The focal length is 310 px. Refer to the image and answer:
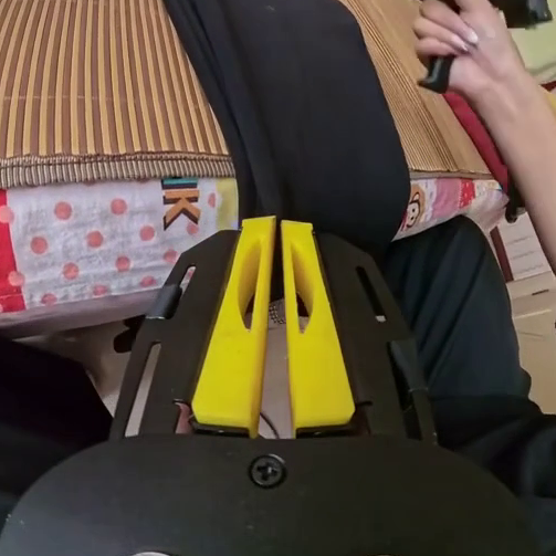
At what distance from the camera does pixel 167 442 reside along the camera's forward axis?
55 mm

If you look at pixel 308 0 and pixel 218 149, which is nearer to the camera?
pixel 218 149

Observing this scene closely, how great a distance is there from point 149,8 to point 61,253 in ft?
0.700

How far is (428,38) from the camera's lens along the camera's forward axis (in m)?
0.190

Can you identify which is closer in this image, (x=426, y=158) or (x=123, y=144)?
(x=123, y=144)

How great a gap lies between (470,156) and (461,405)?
1.637 ft

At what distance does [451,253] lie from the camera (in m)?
0.466

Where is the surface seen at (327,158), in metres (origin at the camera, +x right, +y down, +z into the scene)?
(0.042, -0.099, 0.247)

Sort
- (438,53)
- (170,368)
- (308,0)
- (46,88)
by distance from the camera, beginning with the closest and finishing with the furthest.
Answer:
1. (170,368)
2. (46,88)
3. (438,53)
4. (308,0)

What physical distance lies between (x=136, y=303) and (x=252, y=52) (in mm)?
222

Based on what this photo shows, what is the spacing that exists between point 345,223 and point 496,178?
64.7 centimetres

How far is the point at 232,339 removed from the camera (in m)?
0.080

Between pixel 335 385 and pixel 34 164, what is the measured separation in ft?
0.548

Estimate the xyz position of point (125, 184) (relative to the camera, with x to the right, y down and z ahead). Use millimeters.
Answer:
(-87, -50, 159)

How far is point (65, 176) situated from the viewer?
13.4 centimetres

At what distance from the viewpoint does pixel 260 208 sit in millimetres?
205

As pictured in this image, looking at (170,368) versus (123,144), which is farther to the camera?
(123,144)

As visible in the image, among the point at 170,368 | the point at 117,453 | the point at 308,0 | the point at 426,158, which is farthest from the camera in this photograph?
the point at 426,158

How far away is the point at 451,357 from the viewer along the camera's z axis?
1.306 feet

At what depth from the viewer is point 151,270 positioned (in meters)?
0.189

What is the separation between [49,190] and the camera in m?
0.132

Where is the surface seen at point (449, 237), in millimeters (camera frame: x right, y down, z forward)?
(290, -62, 480)

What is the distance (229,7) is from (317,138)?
0.154 m
